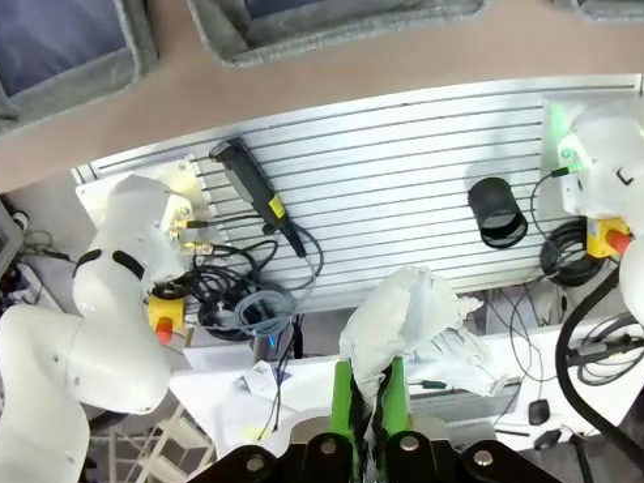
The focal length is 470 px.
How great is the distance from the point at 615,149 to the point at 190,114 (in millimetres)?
601

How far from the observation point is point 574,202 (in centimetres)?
76.0

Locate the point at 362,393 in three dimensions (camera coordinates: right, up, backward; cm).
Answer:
(1.1, -4.3, -13.1)

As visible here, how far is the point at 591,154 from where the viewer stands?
0.642 metres

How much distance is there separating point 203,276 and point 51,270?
4.809ft

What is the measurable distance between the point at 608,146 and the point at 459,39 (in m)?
0.313

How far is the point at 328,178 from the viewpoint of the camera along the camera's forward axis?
79.7cm

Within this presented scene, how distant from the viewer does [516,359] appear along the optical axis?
94.3cm

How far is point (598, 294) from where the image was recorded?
2.035ft

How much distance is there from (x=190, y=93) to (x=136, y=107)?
0.076m

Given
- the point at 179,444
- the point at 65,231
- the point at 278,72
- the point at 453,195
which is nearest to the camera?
the point at 278,72

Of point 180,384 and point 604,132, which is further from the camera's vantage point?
point 180,384

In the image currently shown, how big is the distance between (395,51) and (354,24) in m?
0.085

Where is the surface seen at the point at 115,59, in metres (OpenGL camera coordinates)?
(-0.249, 0.221, -0.507)

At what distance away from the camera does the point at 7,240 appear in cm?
162.2

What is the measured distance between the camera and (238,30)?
473mm

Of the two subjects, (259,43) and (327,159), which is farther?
(327,159)

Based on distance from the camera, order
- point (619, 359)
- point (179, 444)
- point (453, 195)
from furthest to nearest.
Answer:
point (179, 444)
point (619, 359)
point (453, 195)

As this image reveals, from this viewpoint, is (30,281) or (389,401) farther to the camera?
(30,281)

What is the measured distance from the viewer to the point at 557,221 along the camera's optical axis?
82.5 cm

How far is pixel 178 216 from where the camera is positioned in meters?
0.797

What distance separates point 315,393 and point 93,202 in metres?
0.611

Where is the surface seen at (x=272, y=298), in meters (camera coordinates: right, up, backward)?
(-0.100, -0.113, -0.943)
